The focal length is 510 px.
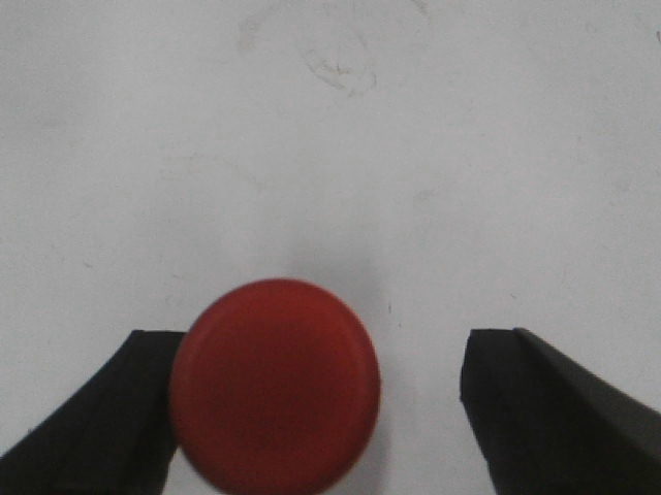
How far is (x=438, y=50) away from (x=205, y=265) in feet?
0.416

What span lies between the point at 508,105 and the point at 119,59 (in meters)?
0.153

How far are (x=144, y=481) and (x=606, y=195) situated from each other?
179mm

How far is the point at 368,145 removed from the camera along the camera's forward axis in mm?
193

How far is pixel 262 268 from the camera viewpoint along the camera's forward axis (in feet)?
0.580

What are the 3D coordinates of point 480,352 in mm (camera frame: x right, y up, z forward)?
(31, -25, 105)

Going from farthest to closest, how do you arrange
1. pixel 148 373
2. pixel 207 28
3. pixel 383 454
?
1. pixel 207 28
2. pixel 383 454
3. pixel 148 373

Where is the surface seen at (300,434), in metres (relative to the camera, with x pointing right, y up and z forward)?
(-0.005, -0.036, 0.091)

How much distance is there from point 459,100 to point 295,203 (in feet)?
0.254

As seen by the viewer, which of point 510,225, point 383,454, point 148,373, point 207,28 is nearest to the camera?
point 148,373

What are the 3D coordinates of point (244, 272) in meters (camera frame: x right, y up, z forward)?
(-0.029, -0.014, 0.176)

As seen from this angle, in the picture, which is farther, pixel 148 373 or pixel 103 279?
pixel 103 279

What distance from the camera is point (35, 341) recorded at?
0.164 metres

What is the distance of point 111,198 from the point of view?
0.181m

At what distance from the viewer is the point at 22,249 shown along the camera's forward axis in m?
0.174

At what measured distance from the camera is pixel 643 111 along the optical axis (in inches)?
7.99

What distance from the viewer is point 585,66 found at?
0.209 metres

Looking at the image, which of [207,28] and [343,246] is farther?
[207,28]

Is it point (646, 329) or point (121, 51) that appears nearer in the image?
point (646, 329)

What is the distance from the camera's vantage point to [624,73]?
8.21 inches

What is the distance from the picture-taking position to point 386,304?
17.7 centimetres

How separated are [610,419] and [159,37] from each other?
0.648ft

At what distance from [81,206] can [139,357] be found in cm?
9.9
